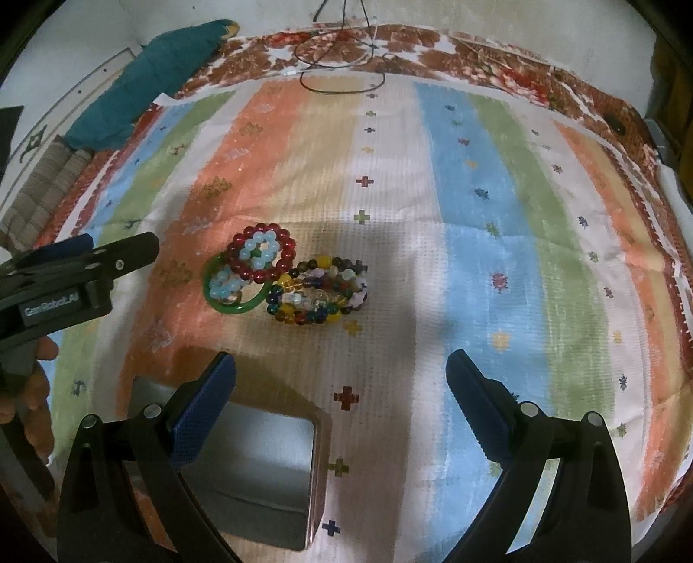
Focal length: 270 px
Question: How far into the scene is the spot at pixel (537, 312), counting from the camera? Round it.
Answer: 21 centimetres

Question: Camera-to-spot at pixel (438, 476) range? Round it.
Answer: 16 centimetres

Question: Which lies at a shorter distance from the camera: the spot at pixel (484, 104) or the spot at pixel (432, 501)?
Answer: the spot at pixel (432, 501)

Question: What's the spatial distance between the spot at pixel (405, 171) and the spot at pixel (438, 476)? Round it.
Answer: 32 centimetres

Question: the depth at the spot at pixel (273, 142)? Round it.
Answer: 34 centimetres

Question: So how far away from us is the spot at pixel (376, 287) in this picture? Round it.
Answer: 23 centimetres

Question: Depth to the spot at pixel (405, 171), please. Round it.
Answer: 30 centimetres

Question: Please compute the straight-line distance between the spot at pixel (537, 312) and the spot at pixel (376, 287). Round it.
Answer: 17 centimetres

